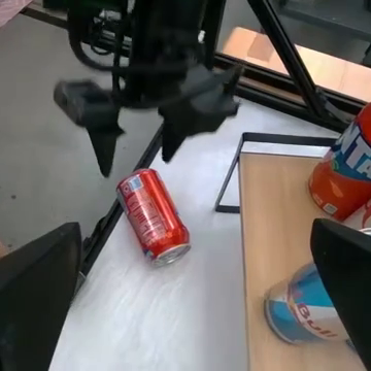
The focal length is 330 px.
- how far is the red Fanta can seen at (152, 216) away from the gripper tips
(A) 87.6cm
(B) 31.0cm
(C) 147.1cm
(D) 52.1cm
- B
